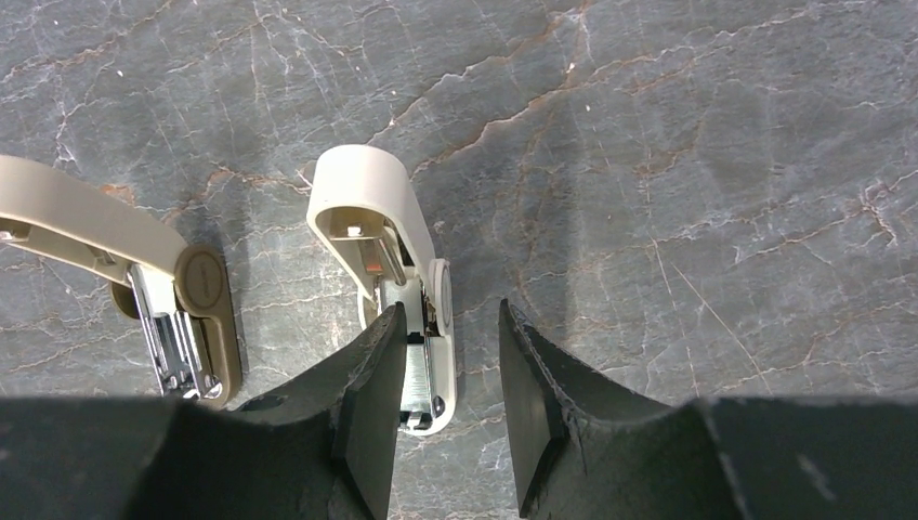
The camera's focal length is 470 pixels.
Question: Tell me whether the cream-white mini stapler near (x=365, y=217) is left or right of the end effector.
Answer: The lateral correction needed for the cream-white mini stapler near (x=365, y=217) is to the left.

